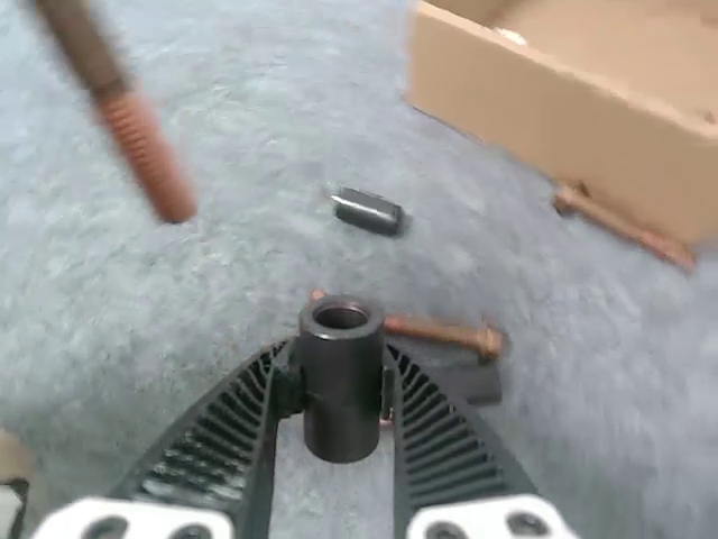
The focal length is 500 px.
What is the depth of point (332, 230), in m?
0.281
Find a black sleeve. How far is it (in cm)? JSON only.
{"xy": [340, 375], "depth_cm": 11.4}
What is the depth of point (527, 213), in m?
0.280
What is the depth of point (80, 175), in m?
0.313
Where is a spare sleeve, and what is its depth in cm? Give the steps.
Location: (368, 209)
Endpoints: (331, 199), (404, 223)
Apparent size = √((404 − 331)² + (223 − 199)²) = 77 px
Physical size ≈ 4.1 cm
Distance from the camera = focal length × physical size ÷ apparent size = 500 × 4.1 ÷ 77 = 26.6 cm
